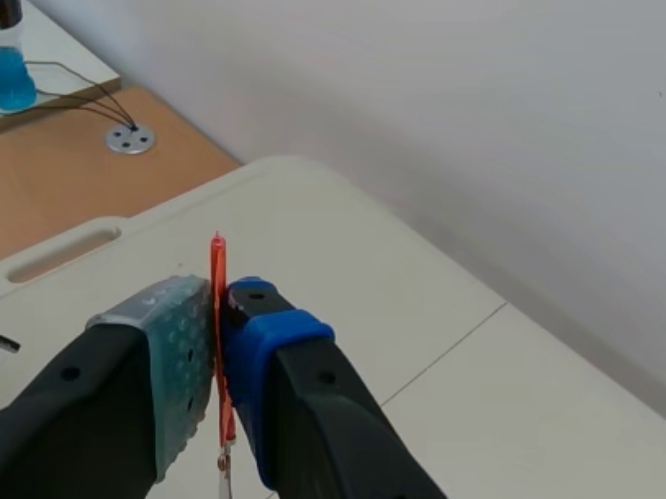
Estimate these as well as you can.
[request] does the point at [624, 162] exceed 130 cm in distance from the camera
[reply] nope
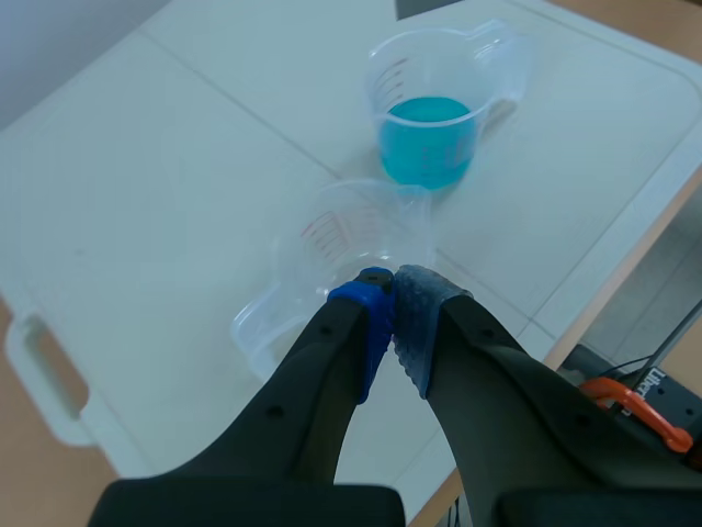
[request] does the point at [483, 240] exceed 66 cm in distance from the camera
[reply] nope
